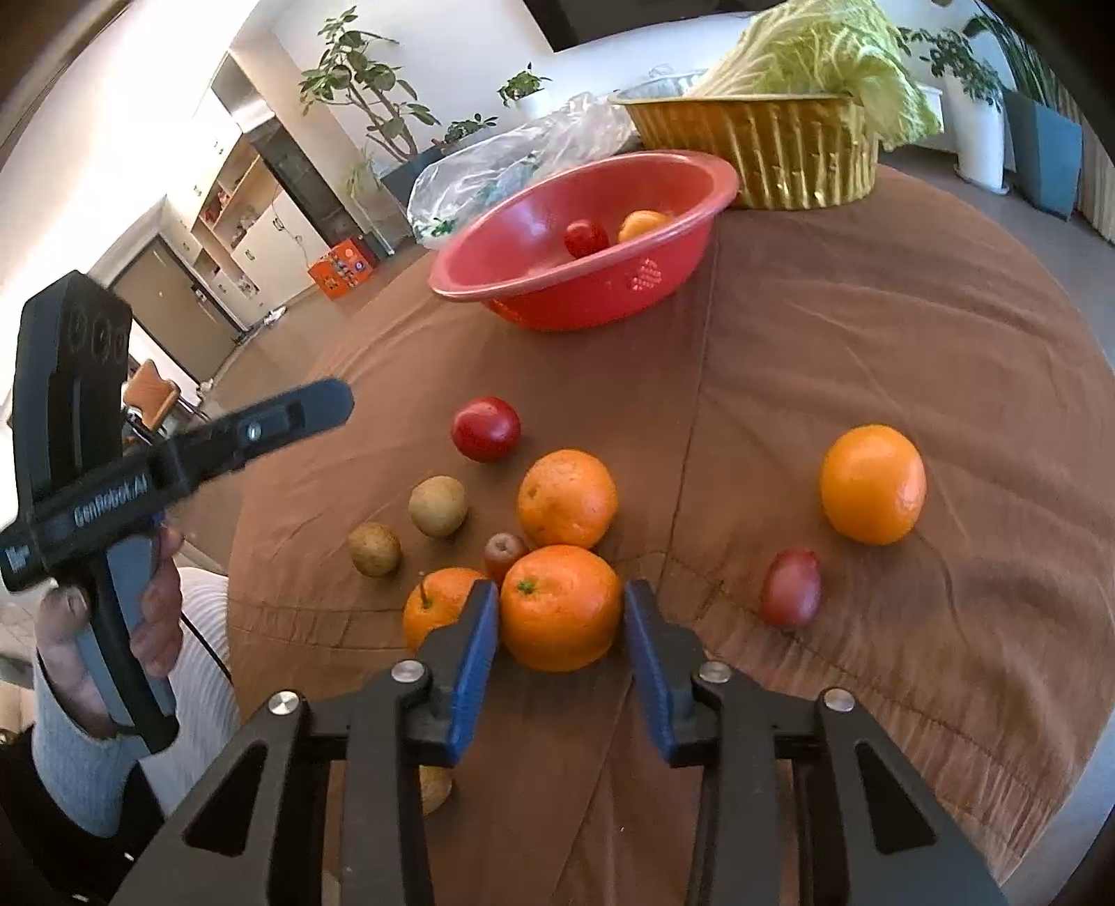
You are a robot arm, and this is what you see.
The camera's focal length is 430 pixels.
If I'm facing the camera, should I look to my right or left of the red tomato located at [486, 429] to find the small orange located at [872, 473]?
Left
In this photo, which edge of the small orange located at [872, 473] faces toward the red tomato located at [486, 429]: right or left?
Left
